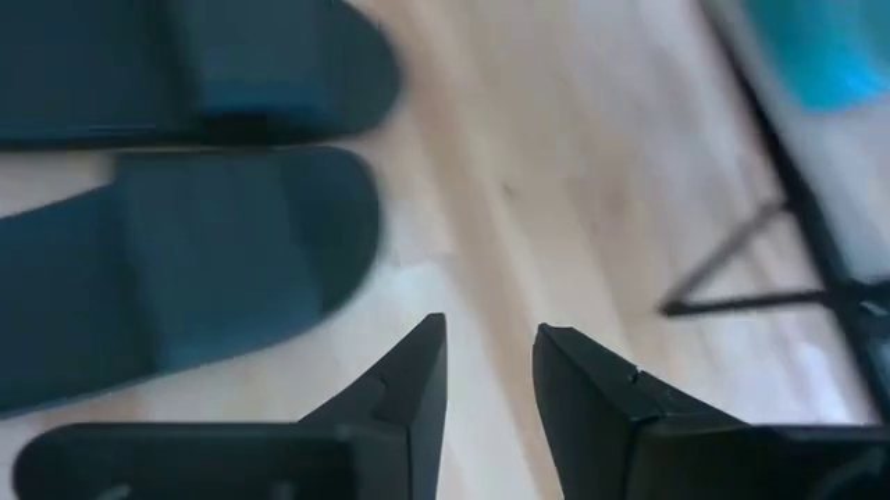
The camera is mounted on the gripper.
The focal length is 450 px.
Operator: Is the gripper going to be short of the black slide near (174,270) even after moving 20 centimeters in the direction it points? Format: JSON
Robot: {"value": false}
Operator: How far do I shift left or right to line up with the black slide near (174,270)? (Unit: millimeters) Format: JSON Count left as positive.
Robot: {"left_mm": 120}
